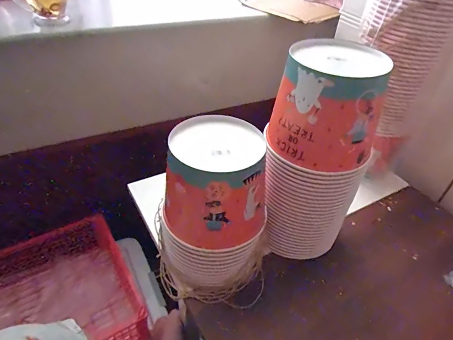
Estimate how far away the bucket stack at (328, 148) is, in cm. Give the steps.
Edges: (342, 40), (291, 259)
Physical size ~ 36.7 cm
Size in pixels = sqrt((342 - 291)**2 + (259 - 40)**2) = 225 px
Focal length ~ 320 px
Depth = focal length * physical size / size in pixels = 320 * 36.7 / 225 = 52.2 cm
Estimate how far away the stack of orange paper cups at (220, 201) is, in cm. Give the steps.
Edges: (213, 114), (213, 287)
Physical size ~ 25.7 cm
Size in pixels = 287 - 114 = 173 px
Depth = focal length * physical size / size in pixels = 320 * 25.7 / 173 = 47.5 cm
